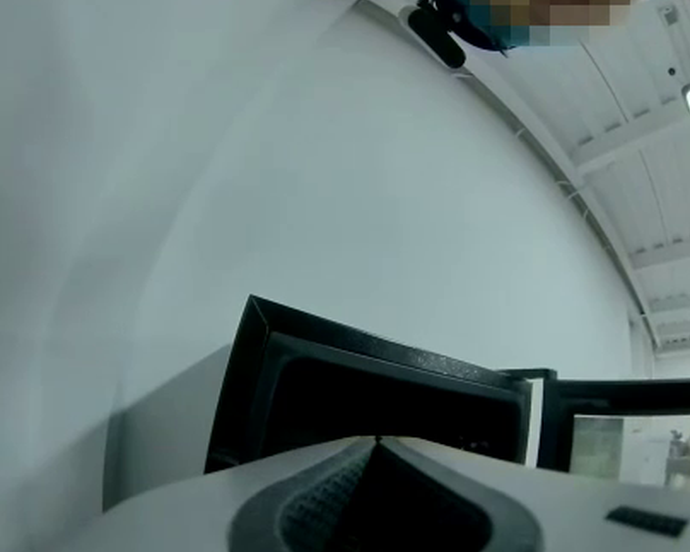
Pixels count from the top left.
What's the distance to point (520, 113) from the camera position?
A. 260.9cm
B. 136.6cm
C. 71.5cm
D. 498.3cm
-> B. 136.6cm
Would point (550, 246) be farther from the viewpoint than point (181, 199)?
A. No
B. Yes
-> B. Yes
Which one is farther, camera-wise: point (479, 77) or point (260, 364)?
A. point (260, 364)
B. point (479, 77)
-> B. point (479, 77)
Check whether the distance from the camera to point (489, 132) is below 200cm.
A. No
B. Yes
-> B. Yes
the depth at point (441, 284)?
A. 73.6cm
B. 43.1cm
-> A. 73.6cm
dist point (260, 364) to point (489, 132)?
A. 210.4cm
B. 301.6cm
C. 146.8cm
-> C. 146.8cm
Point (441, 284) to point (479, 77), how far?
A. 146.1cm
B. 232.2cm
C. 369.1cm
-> A. 146.1cm
